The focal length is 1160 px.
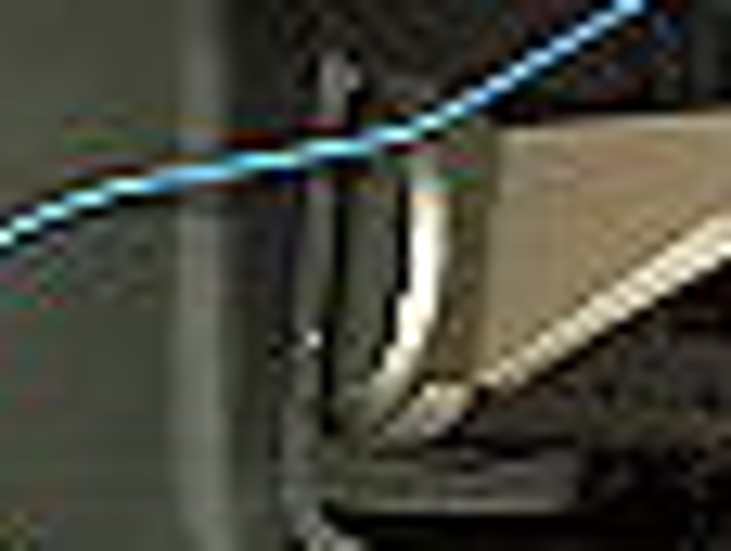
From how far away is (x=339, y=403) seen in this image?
0.389 meters

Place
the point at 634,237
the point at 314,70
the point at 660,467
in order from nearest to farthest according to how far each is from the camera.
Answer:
the point at 634,237, the point at 314,70, the point at 660,467

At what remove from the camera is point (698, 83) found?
0.535 metres

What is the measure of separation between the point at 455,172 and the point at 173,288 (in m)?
0.116

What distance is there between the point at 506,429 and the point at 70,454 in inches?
5.82

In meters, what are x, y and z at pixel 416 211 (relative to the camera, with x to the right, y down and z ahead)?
(0.014, -0.019, 0.362)

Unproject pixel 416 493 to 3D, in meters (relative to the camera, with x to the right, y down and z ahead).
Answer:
(0.020, 0.090, 0.486)

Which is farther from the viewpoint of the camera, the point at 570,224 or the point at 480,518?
the point at 480,518

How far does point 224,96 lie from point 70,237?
0.074m

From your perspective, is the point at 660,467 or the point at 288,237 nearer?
the point at 288,237

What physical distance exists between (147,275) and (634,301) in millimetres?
175

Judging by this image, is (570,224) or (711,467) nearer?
(570,224)

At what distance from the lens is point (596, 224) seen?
0.326m

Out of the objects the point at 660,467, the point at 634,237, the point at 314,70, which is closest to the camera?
the point at 634,237

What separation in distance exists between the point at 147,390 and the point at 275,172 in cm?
9.0

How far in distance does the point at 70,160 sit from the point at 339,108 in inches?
3.69

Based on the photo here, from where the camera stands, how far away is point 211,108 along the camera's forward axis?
418 mm

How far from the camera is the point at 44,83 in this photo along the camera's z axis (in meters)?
0.403

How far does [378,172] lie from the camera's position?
373 mm

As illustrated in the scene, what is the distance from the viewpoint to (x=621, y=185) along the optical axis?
1.053 ft

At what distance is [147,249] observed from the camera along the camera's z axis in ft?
1.367

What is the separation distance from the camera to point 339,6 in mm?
478

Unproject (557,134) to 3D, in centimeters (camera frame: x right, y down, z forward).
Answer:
(4.9, -3.7, 33.6)
